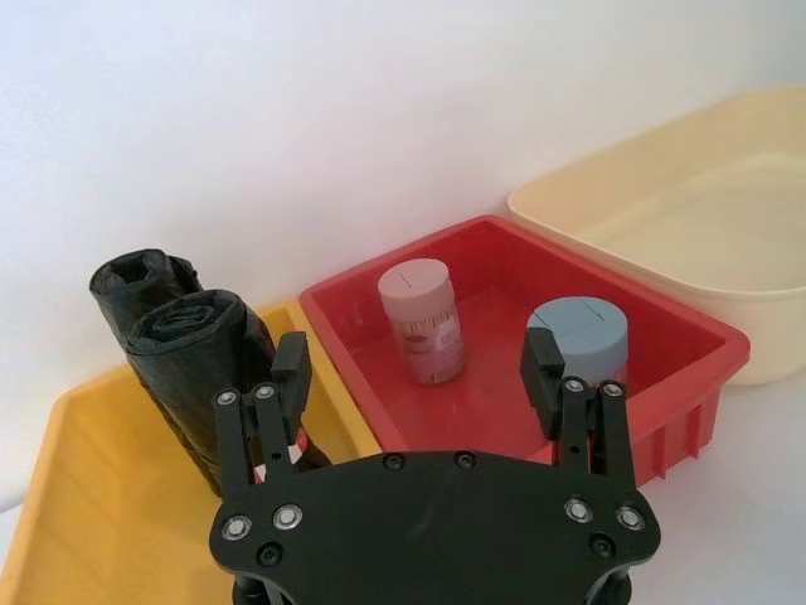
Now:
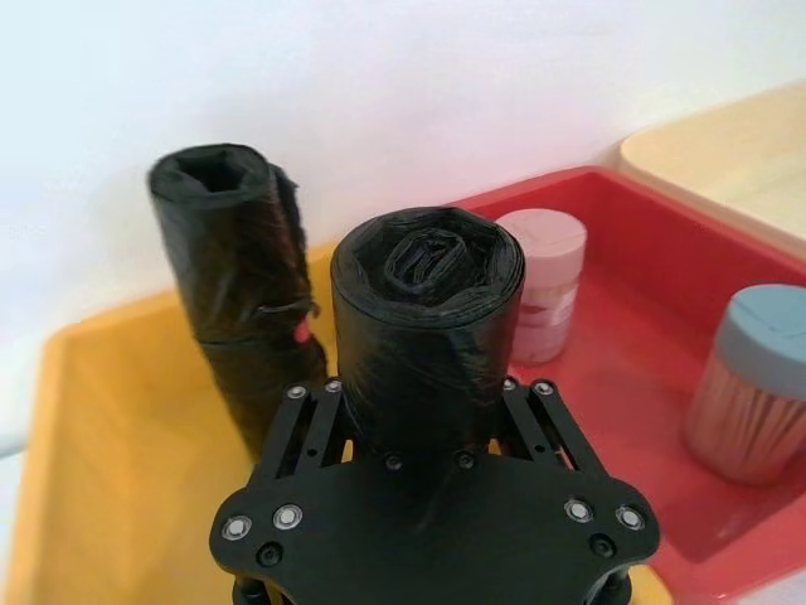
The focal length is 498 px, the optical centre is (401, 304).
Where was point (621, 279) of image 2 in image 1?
[521, 305]
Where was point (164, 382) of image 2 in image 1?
[145, 426]
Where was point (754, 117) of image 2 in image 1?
[645, 151]
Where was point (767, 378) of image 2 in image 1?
hidden
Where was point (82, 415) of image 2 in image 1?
[78, 452]
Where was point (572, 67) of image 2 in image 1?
[447, 143]
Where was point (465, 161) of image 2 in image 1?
[367, 229]
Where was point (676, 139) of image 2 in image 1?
[568, 180]
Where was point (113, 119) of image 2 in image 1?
[85, 240]
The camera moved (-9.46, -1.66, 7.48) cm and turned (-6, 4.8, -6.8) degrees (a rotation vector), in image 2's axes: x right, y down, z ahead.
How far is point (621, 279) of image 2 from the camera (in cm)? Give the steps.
Match in image 1: (521, 305)
Lens distortion: small
Corrected for the turn = (521, 305) rotated by (6, -4.8, 6.8) degrees = (480, 265)
Parallax in x = 480 − 621 = -141 px
Pixels from centre = 480 − 401 = 79 px
Depth = (focal length × move right − pixels from centre × move ahead) ÷ parallax = (498 × (-9.46) − 79 × 7.48) ÷ (-141) = (-4711.08 − 590.92) ÷ (-141) = -5302 ÷ (-141) = 37.6 cm
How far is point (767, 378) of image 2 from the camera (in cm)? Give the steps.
Match in image 1: hidden, so can't triangulate
Estimated depth ≈ 20.2 cm
